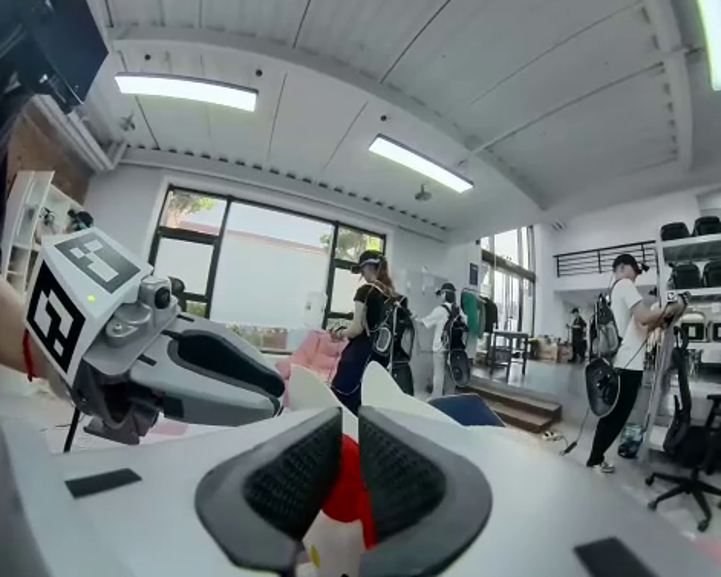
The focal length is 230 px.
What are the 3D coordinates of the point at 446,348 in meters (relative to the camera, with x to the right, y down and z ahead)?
(0.997, 0.689, 2.554)

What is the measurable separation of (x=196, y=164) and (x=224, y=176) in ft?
1.314

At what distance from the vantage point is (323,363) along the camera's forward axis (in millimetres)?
2100

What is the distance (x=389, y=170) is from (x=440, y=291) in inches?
62.08

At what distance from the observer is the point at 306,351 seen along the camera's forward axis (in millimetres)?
2180

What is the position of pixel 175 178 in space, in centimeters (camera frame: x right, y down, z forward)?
(-238.1, -144.5, 233.0)

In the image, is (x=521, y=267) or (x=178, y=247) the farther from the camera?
(x=521, y=267)

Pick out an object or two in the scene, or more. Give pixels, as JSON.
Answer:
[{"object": "bow", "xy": [343, 485]}]

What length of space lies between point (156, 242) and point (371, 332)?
9.804 feet

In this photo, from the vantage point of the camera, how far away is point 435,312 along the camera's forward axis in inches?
104.20

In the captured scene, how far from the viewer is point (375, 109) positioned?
170.7 centimetres

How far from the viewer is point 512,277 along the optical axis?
16.880 feet

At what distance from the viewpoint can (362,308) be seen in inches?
55.88

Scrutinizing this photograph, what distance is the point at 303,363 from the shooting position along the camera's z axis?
6.799ft

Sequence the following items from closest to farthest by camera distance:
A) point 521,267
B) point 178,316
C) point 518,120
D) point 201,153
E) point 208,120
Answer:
point 178,316
point 518,120
point 208,120
point 201,153
point 521,267

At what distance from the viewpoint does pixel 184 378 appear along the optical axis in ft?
0.388

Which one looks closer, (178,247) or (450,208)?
(178,247)

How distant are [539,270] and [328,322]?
19.678 ft
